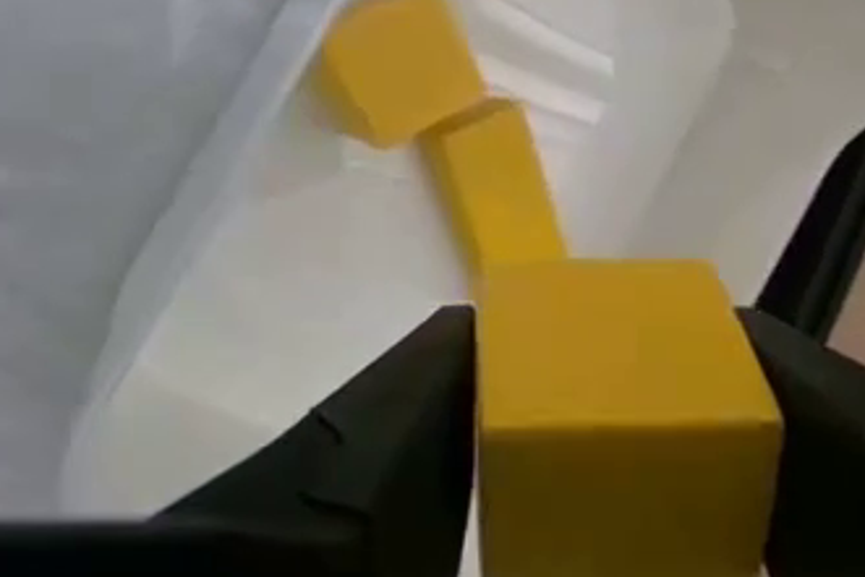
<question>Sorting the yellow cube near x=484, y=155 and the yellow bar block near x=628, y=405 by pixel row counted from the top, smallest first, which ends up first in the list: the yellow cube near x=484, y=155 or the yellow bar block near x=628, y=405?</question>
<answer>the yellow cube</answer>
<question>If you slide a sheet of paper up over the printed photo from its bottom edge, which of the yellow bar block near x=628, y=405 or the yellow cube near x=484, y=155 gets hidden first?</question>
<answer>the yellow bar block</answer>
<question>Coming at the yellow cube near x=484, y=155 from the side opposite the yellow bar block near x=628, y=405: is that the right or left in the camera image?</question>
<answer>left</answer>
<question>A robot computes the horizontal offset from the yellow cube near x=484, y=155 to the yellow bar block near x=628, y=405 in image pixels, with x increasing rightward. Is that offset negative or positive?</question>
<answer>positive</answer>
<question>Is the claim 'the yellow bar block near x=628, y=405 is nearer the camera than the yellow cube near x=484, y=155' true?</question>
<answer>yes</answer>
